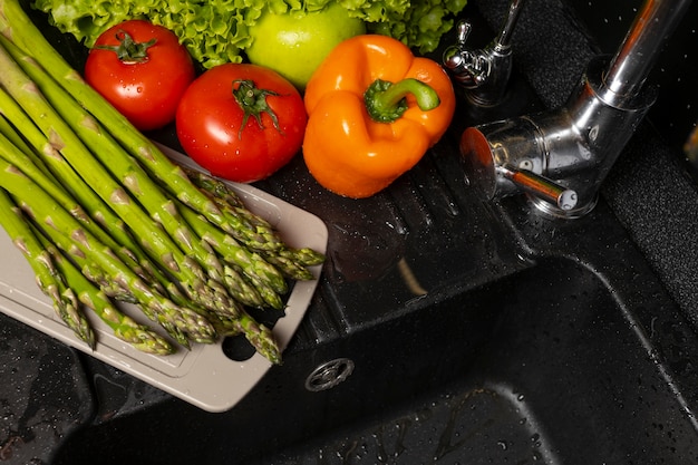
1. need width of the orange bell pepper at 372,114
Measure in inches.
3.1 inches
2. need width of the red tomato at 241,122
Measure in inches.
3.0 inches
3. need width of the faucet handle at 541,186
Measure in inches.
0.5 inches
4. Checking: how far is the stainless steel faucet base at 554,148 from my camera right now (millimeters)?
833 millimeters
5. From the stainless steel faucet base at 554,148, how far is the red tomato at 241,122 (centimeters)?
18.4 centimeters
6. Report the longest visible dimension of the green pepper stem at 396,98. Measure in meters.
0.042 meters
